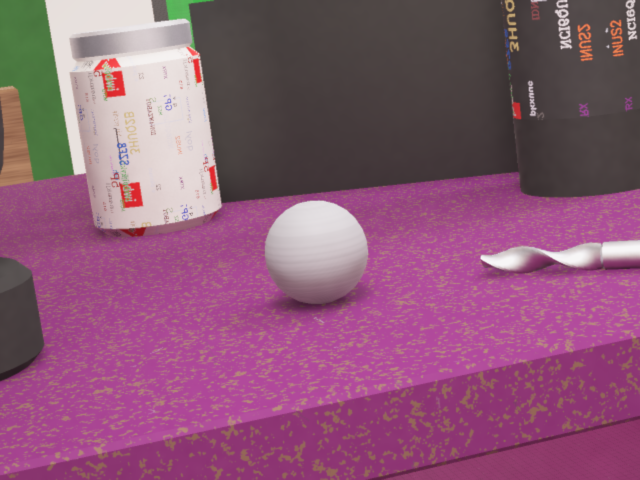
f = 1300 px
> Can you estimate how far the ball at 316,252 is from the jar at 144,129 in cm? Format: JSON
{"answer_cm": 24}
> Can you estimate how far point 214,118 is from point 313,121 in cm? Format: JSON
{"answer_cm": 6}
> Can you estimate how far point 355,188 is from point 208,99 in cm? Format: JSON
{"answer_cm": 10}
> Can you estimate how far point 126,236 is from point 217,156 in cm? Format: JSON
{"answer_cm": 10}
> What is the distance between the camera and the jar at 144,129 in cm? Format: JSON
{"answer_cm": 69}
